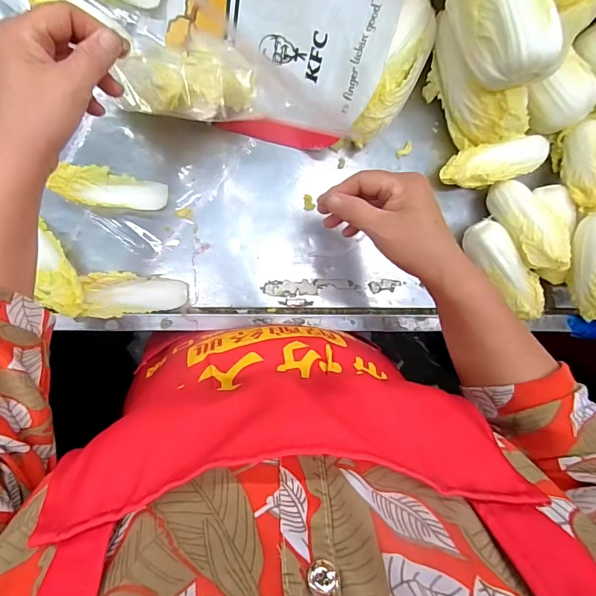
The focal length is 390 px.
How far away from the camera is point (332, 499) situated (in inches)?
7.24

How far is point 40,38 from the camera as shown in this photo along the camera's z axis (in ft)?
0.758

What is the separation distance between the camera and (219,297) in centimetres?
45.6

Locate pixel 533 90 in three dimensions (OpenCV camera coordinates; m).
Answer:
(0.251, -0.224, 0.450)

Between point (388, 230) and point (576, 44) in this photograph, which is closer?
point (388, 230)

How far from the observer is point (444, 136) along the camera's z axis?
49.3 cm

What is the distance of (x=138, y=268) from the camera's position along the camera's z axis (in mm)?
443

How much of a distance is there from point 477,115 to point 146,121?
1.219ft

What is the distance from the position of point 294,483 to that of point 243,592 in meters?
0.049

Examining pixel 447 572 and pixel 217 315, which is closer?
pixel 447 572

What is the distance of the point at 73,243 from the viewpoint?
43.0 centimetres

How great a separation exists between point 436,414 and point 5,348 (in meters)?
0.274

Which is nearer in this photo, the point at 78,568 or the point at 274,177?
the point at 78,568

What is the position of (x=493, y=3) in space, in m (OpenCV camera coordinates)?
(0.171, -0.263, 0.366)

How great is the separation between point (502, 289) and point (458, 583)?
0.373 meters

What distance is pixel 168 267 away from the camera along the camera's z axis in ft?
1.467

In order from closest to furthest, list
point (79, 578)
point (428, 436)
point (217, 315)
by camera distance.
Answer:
point (79, 578) < point (428, 436) < point (217, 315)

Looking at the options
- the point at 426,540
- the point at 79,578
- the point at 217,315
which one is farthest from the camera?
the point at 217,315

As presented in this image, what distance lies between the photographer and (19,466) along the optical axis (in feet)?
0.795

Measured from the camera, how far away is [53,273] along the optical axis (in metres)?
0.415

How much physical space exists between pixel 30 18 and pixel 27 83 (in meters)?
0.042

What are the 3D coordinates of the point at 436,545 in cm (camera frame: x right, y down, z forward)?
(5.7, 10.4, 17.4)

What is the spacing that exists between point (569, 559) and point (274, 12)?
1.652 feet
